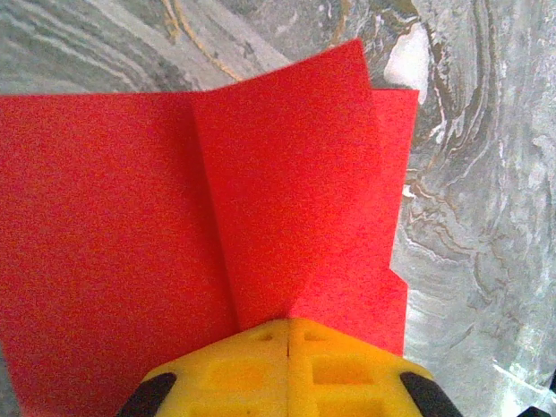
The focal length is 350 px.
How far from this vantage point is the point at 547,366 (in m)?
0.367

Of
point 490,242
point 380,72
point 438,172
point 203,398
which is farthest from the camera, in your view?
point 490,242

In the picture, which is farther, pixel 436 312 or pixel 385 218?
pixel 436 312

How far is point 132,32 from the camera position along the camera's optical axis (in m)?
0.053

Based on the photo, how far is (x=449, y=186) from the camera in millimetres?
127

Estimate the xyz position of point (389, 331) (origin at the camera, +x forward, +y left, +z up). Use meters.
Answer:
(0.122, -0.039, -0.043)

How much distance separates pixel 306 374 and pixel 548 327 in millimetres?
352

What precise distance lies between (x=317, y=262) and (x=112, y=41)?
0.062m

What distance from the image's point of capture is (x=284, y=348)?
0.240ft

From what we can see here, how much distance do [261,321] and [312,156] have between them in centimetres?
4.0

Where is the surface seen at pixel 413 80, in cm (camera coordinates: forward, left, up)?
(9.7, -3.8, 3.5)

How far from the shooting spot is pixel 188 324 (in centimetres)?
7.0

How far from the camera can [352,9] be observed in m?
0.077

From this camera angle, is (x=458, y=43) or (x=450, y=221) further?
(x=450, y=221)

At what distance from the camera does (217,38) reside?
6.1 cm

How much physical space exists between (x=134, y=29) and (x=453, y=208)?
12.3cm

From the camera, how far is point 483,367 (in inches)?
8.75

